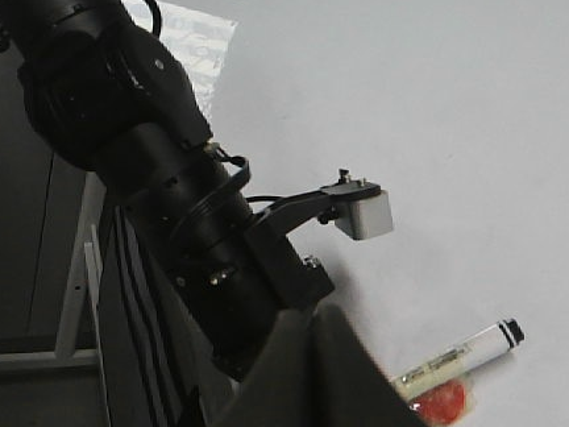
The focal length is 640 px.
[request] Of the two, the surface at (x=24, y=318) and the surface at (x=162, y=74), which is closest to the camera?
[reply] The surface at (x=162, y=74)
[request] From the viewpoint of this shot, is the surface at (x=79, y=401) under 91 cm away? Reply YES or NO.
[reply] NO
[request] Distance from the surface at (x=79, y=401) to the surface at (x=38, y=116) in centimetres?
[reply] Roughly 115.1 cm
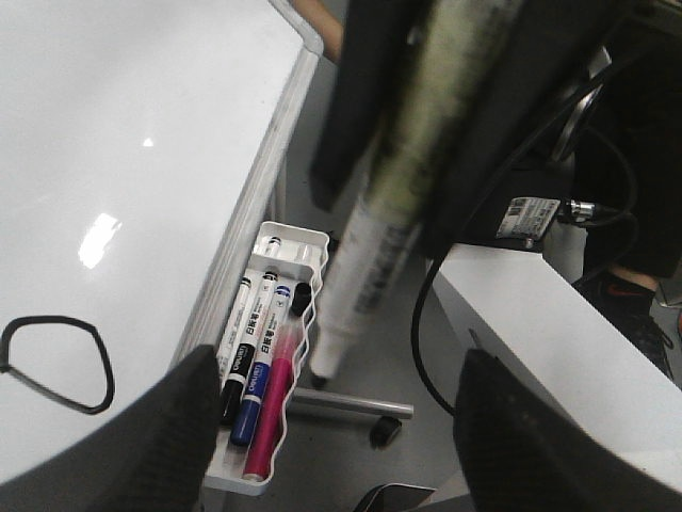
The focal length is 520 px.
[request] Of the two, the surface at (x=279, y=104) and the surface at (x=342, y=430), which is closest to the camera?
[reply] The surface at (x=279, y=104)
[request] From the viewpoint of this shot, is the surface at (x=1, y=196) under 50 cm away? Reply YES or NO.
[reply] YES
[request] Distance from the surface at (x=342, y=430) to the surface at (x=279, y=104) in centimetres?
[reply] Roughly 91.3 cm
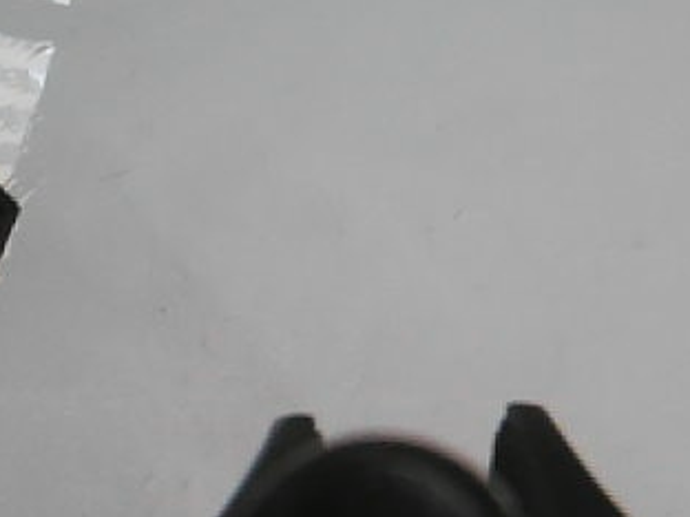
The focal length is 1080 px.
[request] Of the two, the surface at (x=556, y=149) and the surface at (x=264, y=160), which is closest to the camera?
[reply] The surface at (x=556, y=149)
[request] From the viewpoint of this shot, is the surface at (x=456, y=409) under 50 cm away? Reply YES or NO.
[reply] YES
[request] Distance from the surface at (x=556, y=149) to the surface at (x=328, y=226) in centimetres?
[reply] Roughly 9.1 cm
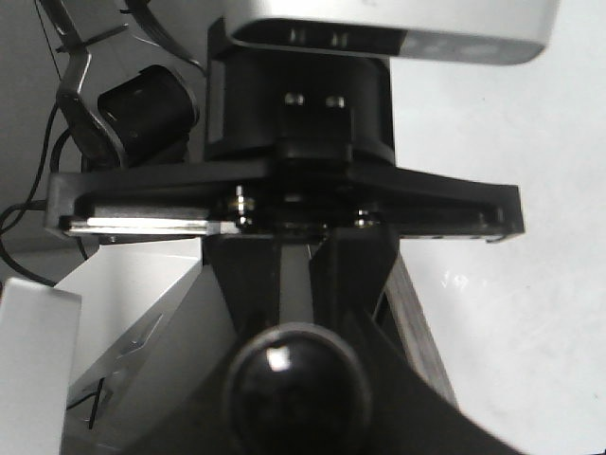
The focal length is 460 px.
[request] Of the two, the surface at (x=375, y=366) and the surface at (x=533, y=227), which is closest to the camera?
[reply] The surface at (x=375, y=366)
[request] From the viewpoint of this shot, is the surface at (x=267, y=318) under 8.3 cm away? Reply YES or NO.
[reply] NO
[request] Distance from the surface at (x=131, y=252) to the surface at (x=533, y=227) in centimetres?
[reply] Roughly 38.2 cm
